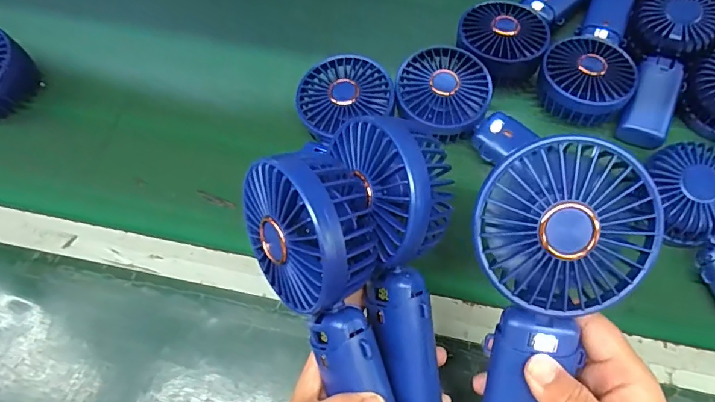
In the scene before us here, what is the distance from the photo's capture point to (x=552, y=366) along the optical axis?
0.732 ft

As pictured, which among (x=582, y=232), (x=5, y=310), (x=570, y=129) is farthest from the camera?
(x=570, y=129)

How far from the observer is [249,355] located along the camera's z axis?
0.372 meters

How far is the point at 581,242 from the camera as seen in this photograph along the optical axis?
0.211m

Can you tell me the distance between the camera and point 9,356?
388 millimetres

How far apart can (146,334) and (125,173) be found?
22.1 cm

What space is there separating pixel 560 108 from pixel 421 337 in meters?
0.276

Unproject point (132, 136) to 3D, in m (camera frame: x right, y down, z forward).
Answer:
(-0.232, -0.066, 0.531)

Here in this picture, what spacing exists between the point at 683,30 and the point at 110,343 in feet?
1.898

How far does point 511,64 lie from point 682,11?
17.9cm

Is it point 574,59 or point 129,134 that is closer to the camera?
point 574,59

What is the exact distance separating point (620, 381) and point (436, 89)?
0.948 ft

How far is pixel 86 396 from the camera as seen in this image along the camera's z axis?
0.372 meters

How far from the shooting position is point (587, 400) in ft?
0.689

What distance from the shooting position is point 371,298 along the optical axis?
29.0cm

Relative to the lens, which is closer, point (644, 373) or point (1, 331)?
point (644, 373)

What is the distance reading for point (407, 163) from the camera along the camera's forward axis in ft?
0.802

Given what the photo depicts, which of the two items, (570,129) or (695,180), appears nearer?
(695,180)

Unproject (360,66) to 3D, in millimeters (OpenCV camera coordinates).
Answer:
(5, -124, 451)

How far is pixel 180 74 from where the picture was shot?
0.601 metres

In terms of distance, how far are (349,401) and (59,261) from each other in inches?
11.65

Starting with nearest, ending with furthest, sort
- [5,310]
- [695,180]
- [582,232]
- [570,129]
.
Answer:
1. [582,232]
2. [695,180]
3. [5,310]
4. [570,129]

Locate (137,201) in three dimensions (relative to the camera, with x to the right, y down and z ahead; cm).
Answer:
(-23.6, 0.3, 54.8)
